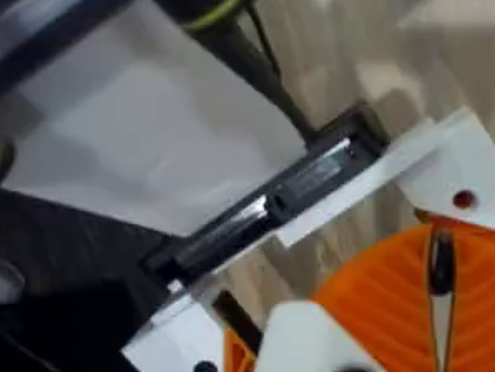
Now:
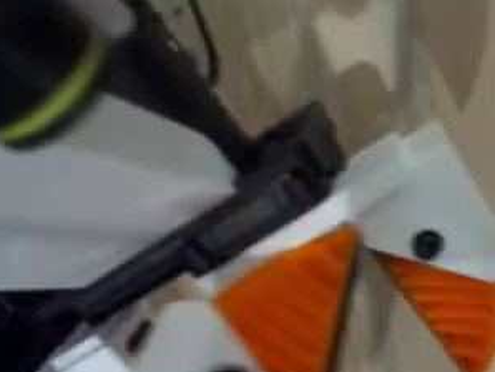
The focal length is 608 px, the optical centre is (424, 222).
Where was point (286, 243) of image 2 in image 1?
[347, 200]
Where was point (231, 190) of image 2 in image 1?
[303, 152]
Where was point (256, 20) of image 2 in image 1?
[303, 57]
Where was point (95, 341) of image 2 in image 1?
[188, 299]
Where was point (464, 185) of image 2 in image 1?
[491, 147]
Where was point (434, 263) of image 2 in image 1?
[470, 219]
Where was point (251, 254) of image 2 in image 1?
[320, 208]
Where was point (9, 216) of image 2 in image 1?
[148, 143]
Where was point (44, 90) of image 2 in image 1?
out of view
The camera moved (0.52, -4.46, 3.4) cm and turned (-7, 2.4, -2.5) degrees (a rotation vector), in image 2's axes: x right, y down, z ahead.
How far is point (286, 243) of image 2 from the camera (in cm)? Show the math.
Match in image 1: (347, 200)
Lens distortion: small
Without the rotation = (347, 200) rotated by (7, -2.4, 2.5) degrees = (323, 121)
Parallax in y = 121 - 243 = -122 px
Pixels from centre = 121 - 222 = -101 px
Depth = (focal length * move down - pixels from centre * move ahead) / parallax = (608 * (-4.46) - (-101) * 3.4) / (-122) = (-2711.68 - (-343.4)) / (-122) = -2368.28 / (-122) = 19.4 cm
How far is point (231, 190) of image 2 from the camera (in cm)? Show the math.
Match in image 1: (303, 152)
Lens distortion: small
Without the rotation = (303, 152) rotated by (7, -2.4, 2.5) degrees = (278, 68)
Parallax in y = 68 - 190 = -122 px
Pixels from centre = 68 - 222 = -154 px
Depth = (focal length * move down - pixels from centre * move ahead) / parallax = (608 * (-4.46) - (-154) * 3.4) / (-122) = (-2711.68 - (-523.6)) / (-122) = -2188.08 / (-122) = 17.9 cm
